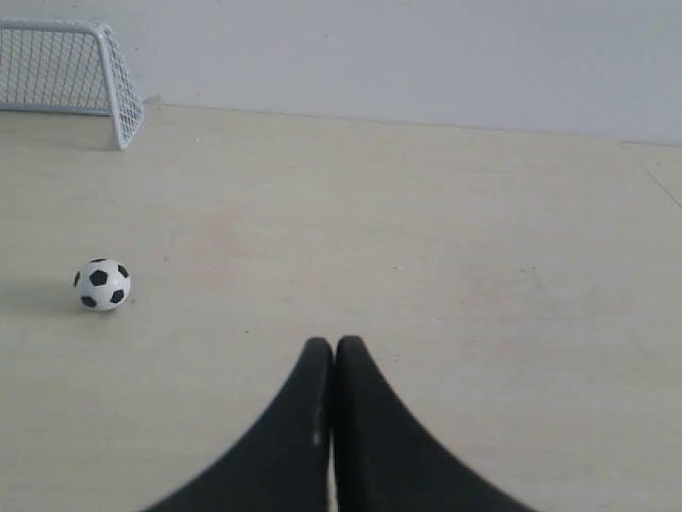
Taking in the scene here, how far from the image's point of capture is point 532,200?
1.781ft

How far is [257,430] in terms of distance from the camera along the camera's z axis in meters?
0.079

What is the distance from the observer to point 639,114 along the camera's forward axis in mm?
658

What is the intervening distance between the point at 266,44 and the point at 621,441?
20.80 inches

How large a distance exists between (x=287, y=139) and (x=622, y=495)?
0.472 m

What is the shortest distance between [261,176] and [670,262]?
1.281 feet

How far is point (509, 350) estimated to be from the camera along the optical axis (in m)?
0.367

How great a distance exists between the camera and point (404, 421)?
0.268 feet

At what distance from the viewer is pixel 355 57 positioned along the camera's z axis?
0.627 metres

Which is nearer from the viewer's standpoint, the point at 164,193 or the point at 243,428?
the point at 243,428

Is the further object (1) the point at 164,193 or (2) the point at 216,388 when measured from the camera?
(1) the point at 164,193

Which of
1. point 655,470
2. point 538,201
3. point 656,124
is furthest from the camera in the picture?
point 656,124

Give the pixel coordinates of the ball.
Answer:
(102, 284)

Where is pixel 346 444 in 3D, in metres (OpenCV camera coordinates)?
(0.001, 0.034, 0.085)

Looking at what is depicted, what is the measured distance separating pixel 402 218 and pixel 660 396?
244 millimetres

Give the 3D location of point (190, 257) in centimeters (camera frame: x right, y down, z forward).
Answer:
(-12.1, 1.8, 42.5)

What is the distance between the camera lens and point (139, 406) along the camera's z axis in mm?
309

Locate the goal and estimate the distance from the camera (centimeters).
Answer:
(75,78), 62.3 centimeters

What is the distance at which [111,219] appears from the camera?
46.0 centimetres
